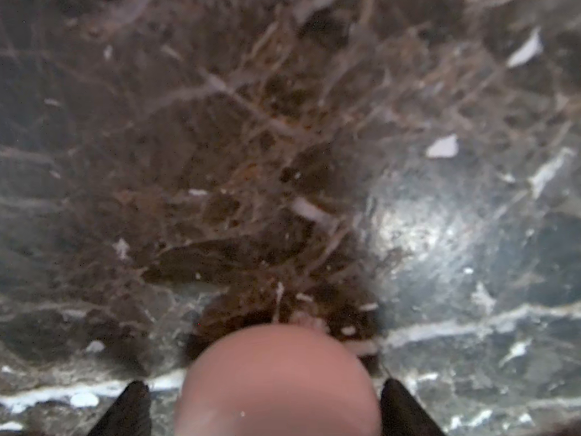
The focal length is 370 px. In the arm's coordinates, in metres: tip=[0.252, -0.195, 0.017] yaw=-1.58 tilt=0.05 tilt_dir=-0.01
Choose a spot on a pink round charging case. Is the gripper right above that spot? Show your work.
Pink round charging case: at (276, 419)
Going straight down, the gripper lands at: (256, 402)
Error right in the picture ≈ 0.005 m
Error up in the picture ≈ 0.012 m, ignoring height (the point only appears below the landing spot because of the viewpoint)
Picture right, in the arm's axes = (cos(yaw), sin(yaw)) = (cos(-1.58), sin(-1.58)) = (-0.009, -1.000)
Picture up, in the arm's axes = (-sin(yaw), cos(yaw)) = (1.000, -0.009)
Move = error right × picture right + error up × picture up = 0.005 × (-0.009, -1.000) + 0.012 × (1.000, -0.009) = (0.012, -0.005) m
Goal = tip + move = (0.252, -0.195) + (0.012, -0.005) = (0.264, -0.200) m
Length of the move = √(0.012² + (-0.005)²) = 0.013 m
Lined up (within 0.02 m)? 0.013 < 0.02, so yes
